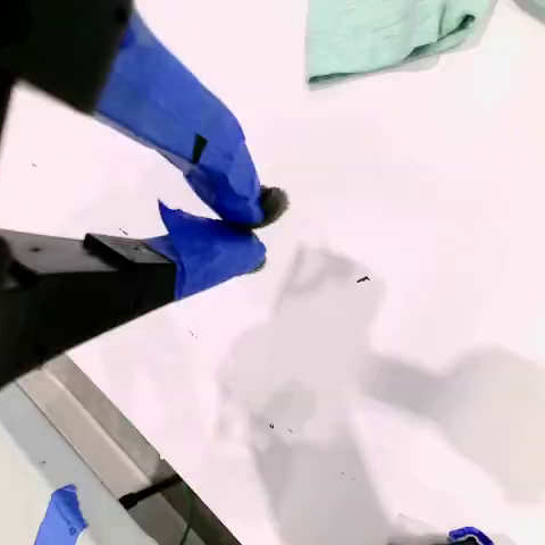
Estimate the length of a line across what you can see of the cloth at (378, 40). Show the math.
Actual size ≈ 5.4 cm
Opposite edges: (307, 40), (462, 40)
Size in the image = 462 − 307 = 155 px
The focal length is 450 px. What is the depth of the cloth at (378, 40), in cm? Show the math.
Depth = focal length × actual size ÷ size in the image = 450 × 5.4 ÷ 155 = 15.7 cm
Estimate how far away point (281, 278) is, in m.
0.19
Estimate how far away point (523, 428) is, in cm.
13.8
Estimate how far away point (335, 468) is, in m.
0.18
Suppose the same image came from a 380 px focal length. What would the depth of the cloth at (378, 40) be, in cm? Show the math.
Depth = focal length × actual size ÷ size in the image = 380 × 5.4 ÷ 155 = 13.2 cm
